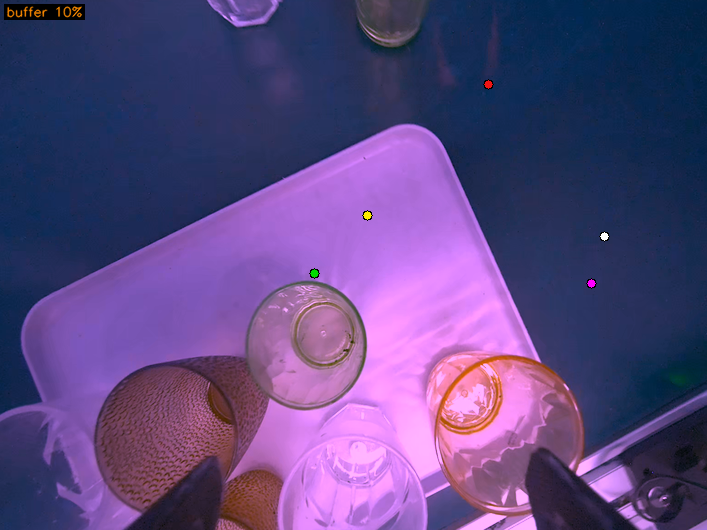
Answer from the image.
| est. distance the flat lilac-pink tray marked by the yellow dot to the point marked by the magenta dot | 20.1 centimeters |
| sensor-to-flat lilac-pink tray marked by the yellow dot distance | 26.8 centimeters |
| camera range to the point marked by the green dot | 26.4 centimeters |
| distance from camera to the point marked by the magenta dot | 25.4 centimeters |
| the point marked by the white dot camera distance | 25.7 centimeters |
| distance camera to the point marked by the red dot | 27.7 centimeters |
